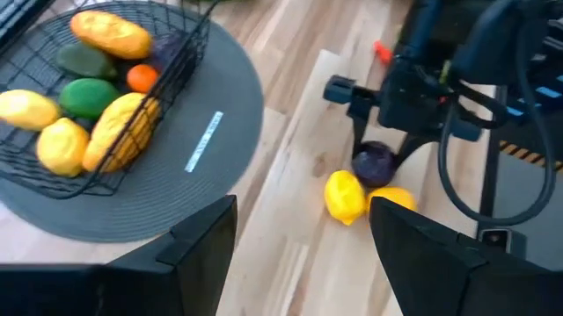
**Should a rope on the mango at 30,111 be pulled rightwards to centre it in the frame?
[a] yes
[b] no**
[a] yes

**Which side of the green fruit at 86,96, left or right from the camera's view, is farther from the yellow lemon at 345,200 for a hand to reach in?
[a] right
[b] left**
[b] left

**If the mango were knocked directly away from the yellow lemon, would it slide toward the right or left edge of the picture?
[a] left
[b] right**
[a] left

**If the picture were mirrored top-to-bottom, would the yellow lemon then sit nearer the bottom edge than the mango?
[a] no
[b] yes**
[a] no

